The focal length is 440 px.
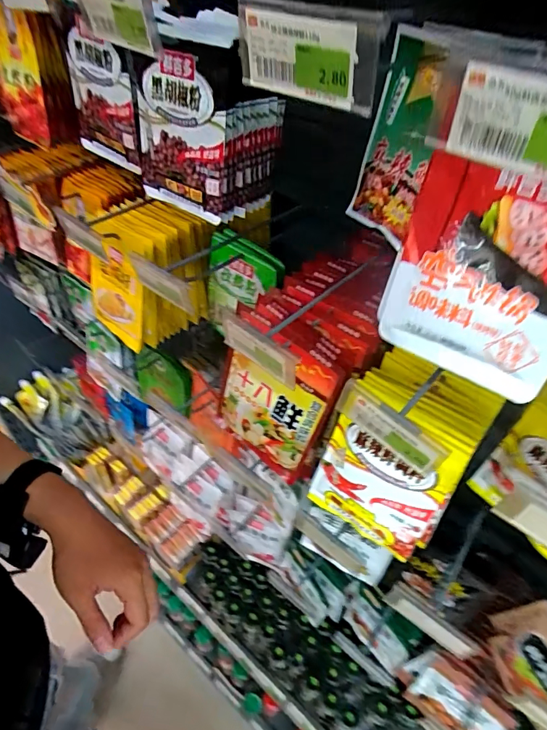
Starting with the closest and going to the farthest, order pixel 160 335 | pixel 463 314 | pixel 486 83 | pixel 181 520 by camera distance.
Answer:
pixel 486 83
pixel 463 314
pixel 160 335
pixel 181 520

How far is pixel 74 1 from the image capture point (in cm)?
46.6

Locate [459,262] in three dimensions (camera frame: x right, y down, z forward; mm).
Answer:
(134, -74, 315)

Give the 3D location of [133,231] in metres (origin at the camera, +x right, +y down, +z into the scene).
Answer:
(-0.198, -0.189, 0.618)

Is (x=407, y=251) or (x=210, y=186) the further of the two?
(x=210, y=186)

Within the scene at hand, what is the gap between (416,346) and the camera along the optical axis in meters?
0.361

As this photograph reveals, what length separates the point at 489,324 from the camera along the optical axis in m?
0.317

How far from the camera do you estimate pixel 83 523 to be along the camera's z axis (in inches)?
17.43

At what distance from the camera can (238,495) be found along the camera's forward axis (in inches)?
36.25

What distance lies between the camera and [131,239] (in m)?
0.618

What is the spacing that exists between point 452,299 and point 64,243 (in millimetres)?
724

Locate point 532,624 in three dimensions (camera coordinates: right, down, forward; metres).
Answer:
(0.327, 0.327, 0.551)

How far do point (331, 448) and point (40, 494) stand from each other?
30.4 cm

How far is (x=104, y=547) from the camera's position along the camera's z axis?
43.8cm

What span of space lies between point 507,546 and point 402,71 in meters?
0.788

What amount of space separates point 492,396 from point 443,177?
241 mm

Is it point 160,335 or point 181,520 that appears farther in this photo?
point 181,520

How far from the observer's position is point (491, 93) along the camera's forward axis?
209 millimetres

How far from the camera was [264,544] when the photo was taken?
35.89 inches

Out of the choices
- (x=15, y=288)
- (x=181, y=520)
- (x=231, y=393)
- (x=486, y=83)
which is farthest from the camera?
(x=181, y=520)

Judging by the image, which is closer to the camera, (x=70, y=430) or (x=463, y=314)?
(x=463, y=314)

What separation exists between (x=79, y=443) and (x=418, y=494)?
111.0 cm

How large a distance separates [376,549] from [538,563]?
0.353 meters
